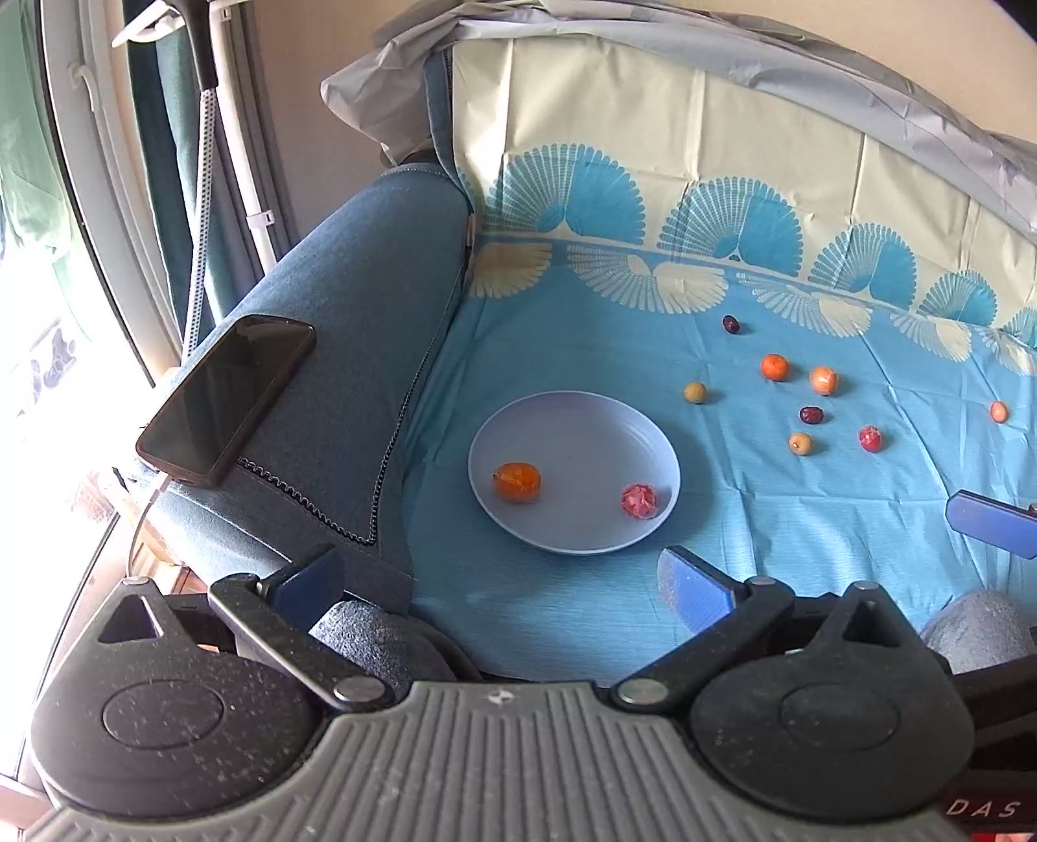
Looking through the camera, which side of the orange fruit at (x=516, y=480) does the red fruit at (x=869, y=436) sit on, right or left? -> Right.
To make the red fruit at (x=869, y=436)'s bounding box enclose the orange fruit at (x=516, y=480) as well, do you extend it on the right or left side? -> Left.
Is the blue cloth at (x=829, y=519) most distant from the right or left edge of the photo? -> Left.
